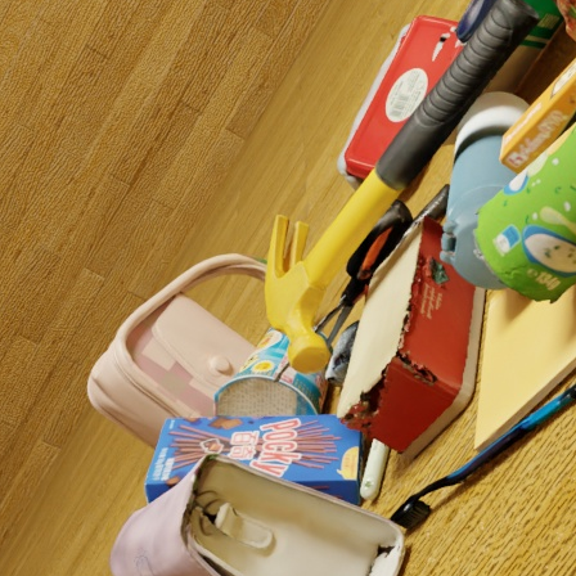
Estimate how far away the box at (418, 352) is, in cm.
84.1
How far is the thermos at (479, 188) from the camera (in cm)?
81.5
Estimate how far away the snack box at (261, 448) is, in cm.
88.9
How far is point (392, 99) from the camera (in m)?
1.192
